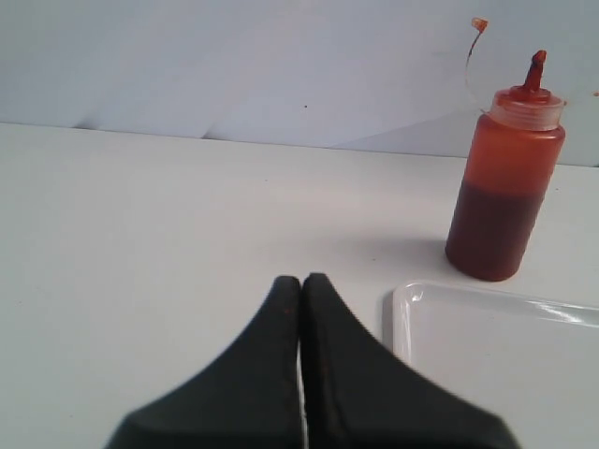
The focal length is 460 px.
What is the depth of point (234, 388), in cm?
6.7
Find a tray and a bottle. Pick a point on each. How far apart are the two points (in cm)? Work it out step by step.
Tray: at (413, 303), depth ≈ 40.7 cm
Bottle: at (503, 183), depth ≈ 39.3 cm
Offset in the image plane ≈ 12.7 cm
Depth offset = 40.7 - 39.3 = 1.4 cm
Straight-line distance = √(offset in the image plane² + depth offset²) = √(12.7² + 1.4²) = 12.8 cm
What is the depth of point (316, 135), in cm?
68.9
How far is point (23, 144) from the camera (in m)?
0.659
